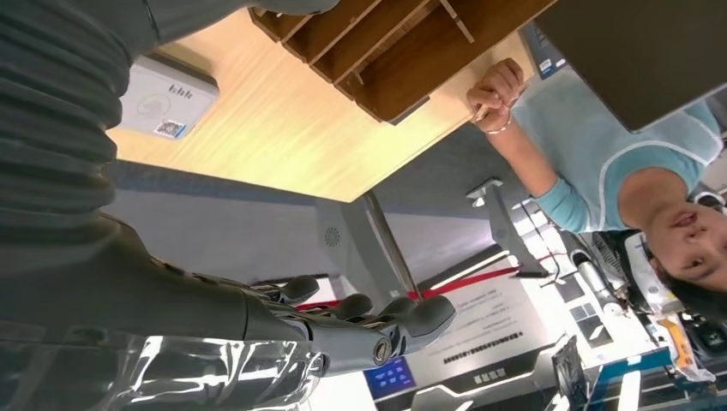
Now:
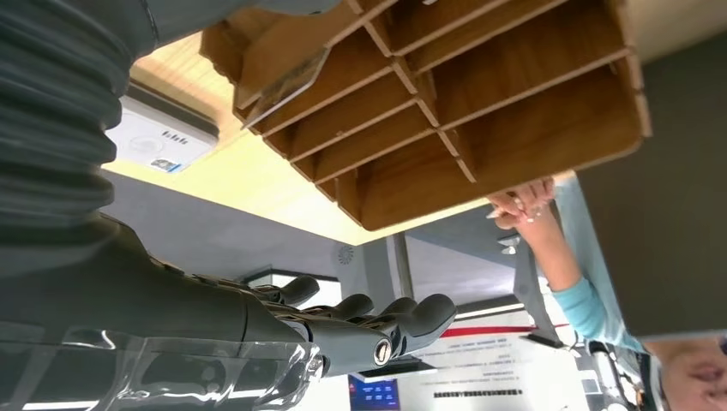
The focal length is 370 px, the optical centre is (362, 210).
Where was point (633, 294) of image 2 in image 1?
[624, 101]
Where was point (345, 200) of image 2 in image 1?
[362, 99]
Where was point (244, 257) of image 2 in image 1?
[228, 276]
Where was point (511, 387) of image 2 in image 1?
[511, 332]
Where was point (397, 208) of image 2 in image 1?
[410, 92]
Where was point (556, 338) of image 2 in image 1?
[542, 269]
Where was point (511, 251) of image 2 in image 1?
[480, 203]
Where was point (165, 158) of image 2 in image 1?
[172, 120]
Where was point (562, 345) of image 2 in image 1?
[548, 274]
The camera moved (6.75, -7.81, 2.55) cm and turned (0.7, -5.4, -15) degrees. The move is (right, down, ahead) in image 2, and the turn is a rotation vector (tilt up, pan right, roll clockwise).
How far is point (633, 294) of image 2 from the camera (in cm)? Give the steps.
In image 1: (624, 101)
Lens distortion: small
With the camera's turn undone = (624, 101) rotated by (-0.7, 5.4, 15) degrees = (700, 179)
Parallax in y = 179 − 294 = -115 px
Pixels from centre = 179 − 210 = -31 px
Depth = (focal length × move down − pixels from centre × move ahead) ÷ parallax = (370 × (-7.81) − (-31) × 2.55) ÷ (-115) = (-2889.7 − (-79.05)) ÷ (-115) = -2810.65 ÷ (-115) = 24.4 cm
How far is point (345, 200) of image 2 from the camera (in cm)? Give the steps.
In image 1: (362, 99)
Lens distortion: small
With the camera's turn undone = (362, 99) rotated by (-0.7, 5.4, 15) degrees = (425, 111)
Parallax in y = 111 − 200 = -89 px
Pixels from centre = 111 − 210 = -99 px
Depth = (focal length × move down − pixels from centre × move ahead) ÷ parallax = (370 × (-7.81) − (-99) × 2.55) ÷ (-89) = (-2889.7 − (-252.45)) ÷ (-89) = -2637.25 ÷ (-89) = 29.6 cm
